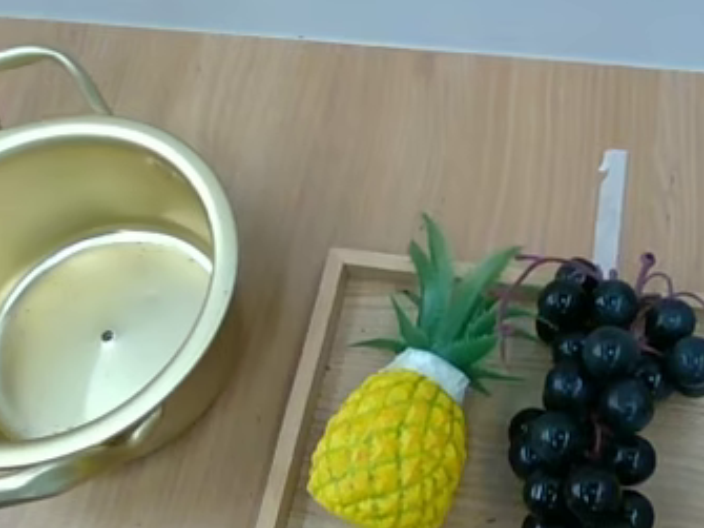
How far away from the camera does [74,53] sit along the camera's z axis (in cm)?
52.7

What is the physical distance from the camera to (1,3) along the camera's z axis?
0.54 m

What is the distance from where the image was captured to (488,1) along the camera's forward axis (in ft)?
1.44

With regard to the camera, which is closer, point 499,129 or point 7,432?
point 7,432

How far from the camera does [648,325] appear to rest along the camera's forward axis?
0.33m

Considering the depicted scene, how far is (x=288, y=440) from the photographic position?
353 millimetres

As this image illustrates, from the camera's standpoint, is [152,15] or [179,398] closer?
[179,398]

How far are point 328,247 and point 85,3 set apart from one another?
0.22 meters

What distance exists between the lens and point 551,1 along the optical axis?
1.402ft

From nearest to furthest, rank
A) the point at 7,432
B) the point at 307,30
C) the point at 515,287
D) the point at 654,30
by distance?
1. the point at 515,287
2. the point at 7,432
3. the point at 654,30
4. the point at 307,30

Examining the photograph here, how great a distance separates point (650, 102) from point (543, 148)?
65mm

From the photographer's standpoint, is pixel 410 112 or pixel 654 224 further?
pixel 410 112

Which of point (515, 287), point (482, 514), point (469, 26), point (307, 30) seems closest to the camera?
point (482, 514)

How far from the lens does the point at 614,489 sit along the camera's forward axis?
27.7 centimetres

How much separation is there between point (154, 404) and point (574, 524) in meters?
0.17

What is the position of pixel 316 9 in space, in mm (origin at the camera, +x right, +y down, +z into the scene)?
(-17, -139, 479)

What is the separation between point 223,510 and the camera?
369mm

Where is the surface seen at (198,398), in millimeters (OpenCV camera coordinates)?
(-66, 59, 368)

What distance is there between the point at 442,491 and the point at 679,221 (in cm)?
19.2

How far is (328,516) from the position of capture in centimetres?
34.9

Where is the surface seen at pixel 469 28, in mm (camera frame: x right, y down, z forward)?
(65, -128, 460)

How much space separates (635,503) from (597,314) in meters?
0.08

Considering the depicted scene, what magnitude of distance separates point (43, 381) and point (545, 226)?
254 millimetres
